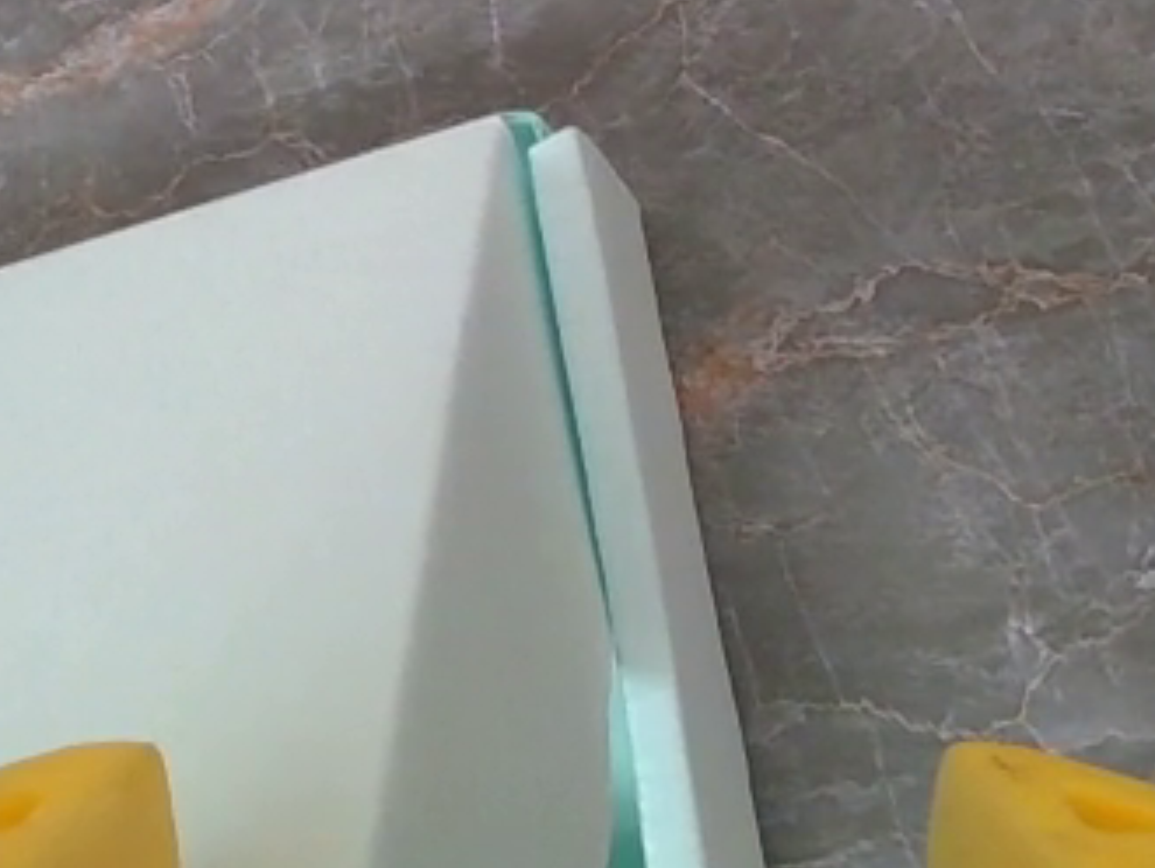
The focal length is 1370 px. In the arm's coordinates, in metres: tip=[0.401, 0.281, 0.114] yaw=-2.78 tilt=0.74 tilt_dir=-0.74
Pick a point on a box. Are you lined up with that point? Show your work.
Box: pixel (120, 516)
Spot straight below the gripper: (828, 685)
Error right in the picture ≈ -0.061 m
Error up in the picture ≈ 0.021 m
Picture right, in the arm's axes = (cos(yaw), sin(yaw)) = (cos(-2.78), sin(-2.78)) = (-0.935, -0.354)
Picture up, in the arm's axes = (-sin(yaw), cos(yaw)) = (0.354, -0.935)
Move = error right × picture right + error up × picture up = -0.061 × (-0.935, -0.354) + 0.021 × (0.354, -0.935) = (0.064, 0.002) m
Target = tip + move = (0.401, 0.281) + (0.064, 0.002) = (0.465, 0.283) m
Length of the move = √(0.064² + 0.002²) = 0.064 m
Lined up (within 0.02 m)? 0.064 ≥ 0.02, so no
